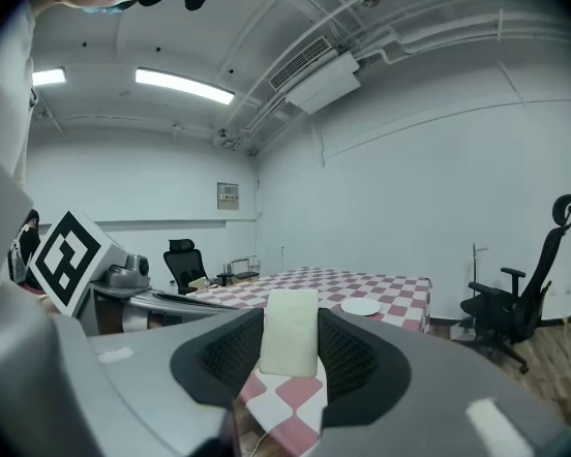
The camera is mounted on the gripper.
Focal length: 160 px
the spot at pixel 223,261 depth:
116 in
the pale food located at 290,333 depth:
3 in
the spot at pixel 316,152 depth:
88 in
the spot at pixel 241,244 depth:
126 in
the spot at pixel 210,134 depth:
104 in
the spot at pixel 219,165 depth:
117 in
